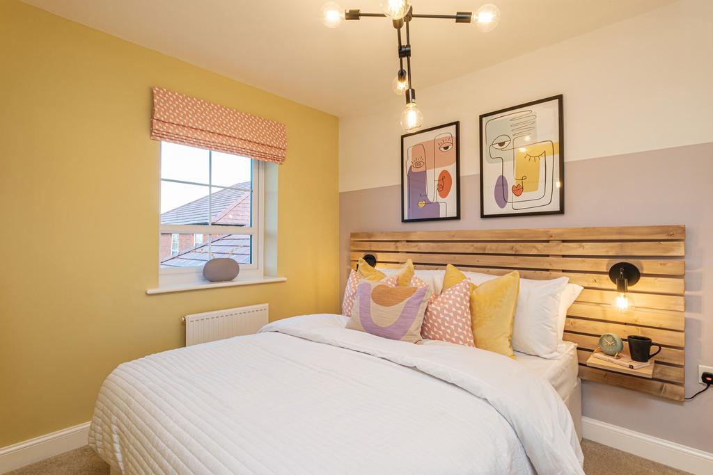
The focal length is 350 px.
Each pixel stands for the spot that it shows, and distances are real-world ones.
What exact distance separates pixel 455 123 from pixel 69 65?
102 inches

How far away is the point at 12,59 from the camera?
1894 mm

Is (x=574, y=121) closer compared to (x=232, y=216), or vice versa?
(x=574, y=121)

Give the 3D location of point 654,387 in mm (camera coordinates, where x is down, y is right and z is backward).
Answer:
(815, 1620, -1890)

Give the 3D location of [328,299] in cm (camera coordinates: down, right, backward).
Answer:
(63, -28, -355)

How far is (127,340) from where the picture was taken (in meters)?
2.26

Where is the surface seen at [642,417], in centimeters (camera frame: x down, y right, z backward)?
(103, 162, -197)

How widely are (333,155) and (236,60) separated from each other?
1.34 m

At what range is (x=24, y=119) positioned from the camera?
1926mm

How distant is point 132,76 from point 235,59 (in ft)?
2.22

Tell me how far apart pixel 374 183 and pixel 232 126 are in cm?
134

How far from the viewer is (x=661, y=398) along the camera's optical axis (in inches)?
75.7

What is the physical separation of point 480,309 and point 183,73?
2581 mm

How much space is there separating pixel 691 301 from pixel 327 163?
9.54 feet

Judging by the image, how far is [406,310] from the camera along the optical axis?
1909mm

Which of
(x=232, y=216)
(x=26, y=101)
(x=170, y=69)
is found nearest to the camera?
(x=26, y=101)

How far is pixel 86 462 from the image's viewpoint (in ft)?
6.33

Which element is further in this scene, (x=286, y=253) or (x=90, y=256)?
(x=286, y=253)

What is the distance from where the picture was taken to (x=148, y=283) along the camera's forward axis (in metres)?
2.36

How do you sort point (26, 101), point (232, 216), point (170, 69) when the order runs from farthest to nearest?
1. point (232, 216)
2. point (170, 69)
3. point (26, 101)

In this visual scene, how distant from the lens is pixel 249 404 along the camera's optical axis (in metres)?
1.21

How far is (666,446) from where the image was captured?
1.88 m

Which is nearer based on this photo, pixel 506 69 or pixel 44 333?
pixel 44 333
